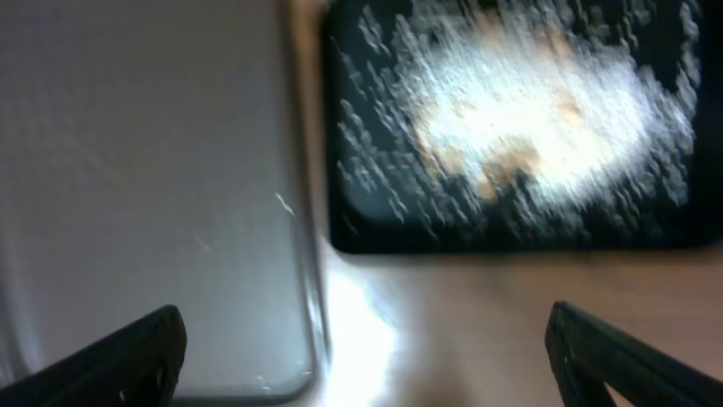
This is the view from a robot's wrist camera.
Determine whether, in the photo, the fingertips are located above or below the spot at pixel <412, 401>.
The fingertips appear above the spot at pixel <412, 401> in the photo.
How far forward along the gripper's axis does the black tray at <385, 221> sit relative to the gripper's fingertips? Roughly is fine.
Approx. 19 centimetres.
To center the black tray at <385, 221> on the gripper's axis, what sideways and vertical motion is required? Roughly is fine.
The gripper should go 2 centimetres right and 6 centimetres down.
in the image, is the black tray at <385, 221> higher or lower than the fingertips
The black tray at <385, 221> is higher in the image.
